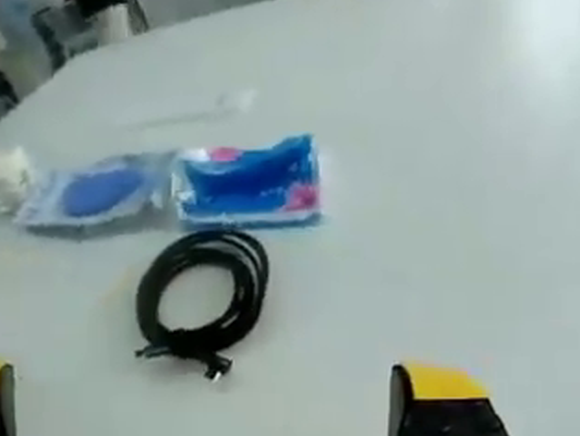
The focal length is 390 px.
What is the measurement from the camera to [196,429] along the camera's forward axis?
20.9cm

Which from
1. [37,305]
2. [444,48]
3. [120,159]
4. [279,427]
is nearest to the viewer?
[279,427]

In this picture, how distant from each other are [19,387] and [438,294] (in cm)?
32.4

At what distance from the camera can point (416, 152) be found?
1.168 ft

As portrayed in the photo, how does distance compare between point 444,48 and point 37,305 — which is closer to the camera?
point 37,305

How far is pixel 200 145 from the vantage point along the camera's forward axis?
449 mm

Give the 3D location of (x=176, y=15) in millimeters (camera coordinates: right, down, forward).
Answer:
(-358, -691, 1164)

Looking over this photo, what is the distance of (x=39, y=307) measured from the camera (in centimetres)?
30.4

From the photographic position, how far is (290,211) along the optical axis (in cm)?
33.3

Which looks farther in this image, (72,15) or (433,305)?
(72,15)

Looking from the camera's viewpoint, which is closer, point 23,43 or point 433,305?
point 433,305

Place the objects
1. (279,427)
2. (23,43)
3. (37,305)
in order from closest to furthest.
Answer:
(279,427) → (37,305) → (23,43)

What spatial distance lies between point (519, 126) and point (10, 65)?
4.860m

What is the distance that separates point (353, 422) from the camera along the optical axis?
199 millimetres

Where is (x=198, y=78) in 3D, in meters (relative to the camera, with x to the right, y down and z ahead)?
(-0.147, -0.235, 0.614)

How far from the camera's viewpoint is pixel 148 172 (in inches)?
16.20

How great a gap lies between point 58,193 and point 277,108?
298 millimetres

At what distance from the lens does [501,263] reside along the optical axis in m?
0.251

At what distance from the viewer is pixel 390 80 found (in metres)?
0.465

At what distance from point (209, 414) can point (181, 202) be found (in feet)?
0.651

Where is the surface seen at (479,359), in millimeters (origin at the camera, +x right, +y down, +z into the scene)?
(119, 84, 208)

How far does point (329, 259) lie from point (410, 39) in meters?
0.428

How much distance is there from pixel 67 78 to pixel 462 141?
99.2 cm
